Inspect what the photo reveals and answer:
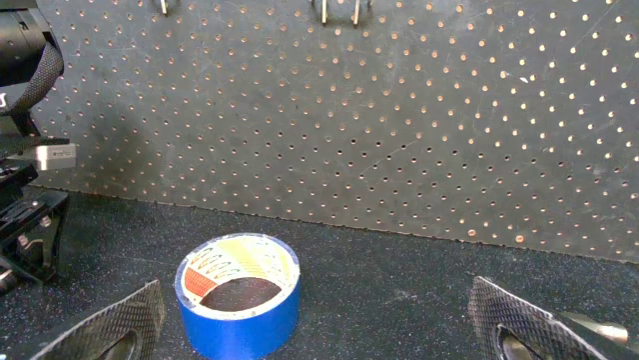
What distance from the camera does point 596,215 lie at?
331mm

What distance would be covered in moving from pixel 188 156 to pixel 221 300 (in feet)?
0.560

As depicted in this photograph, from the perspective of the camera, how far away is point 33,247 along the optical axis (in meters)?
0.271

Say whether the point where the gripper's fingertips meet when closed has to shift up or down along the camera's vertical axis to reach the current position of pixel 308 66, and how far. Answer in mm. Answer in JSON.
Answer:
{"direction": "up", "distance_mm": 142}

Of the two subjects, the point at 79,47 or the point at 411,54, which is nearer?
the point at 411,54

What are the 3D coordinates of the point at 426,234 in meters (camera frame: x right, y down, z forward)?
(0.122, 0.057, 0.367)

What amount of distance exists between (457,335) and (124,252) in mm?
320

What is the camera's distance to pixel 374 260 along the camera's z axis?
337mm

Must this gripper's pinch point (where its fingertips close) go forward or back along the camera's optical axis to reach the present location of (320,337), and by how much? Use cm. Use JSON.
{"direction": "forward", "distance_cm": 15.8}

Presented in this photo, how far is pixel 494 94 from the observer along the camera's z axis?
0.298m

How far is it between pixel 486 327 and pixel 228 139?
1.031 ft

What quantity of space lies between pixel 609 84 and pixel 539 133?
0.208ft

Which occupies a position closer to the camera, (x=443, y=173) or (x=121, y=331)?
(x=121, y=331)

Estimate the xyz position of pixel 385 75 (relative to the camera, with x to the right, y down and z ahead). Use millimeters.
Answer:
(64, -101, 305)

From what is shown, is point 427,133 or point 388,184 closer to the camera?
point 427,133

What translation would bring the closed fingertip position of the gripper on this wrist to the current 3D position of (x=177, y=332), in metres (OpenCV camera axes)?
(-0.110, 0.086, 0.155)

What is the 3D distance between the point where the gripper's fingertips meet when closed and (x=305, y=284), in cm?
21.5

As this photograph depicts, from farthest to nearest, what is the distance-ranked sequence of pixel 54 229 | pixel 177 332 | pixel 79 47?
pixel 79 47 > pixel 54 229 > pixel 177 332

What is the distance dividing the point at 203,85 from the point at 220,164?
86mm

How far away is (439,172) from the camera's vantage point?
13.20 inches

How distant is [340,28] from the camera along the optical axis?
0.295 m

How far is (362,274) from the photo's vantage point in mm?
318

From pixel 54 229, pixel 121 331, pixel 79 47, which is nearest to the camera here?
pixel 121 331

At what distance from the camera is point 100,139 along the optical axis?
379 millimetres

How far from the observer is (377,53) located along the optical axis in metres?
0.299

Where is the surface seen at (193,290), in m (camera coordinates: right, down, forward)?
(-0.098, 0.084, 0.256)

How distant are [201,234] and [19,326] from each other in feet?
0.516
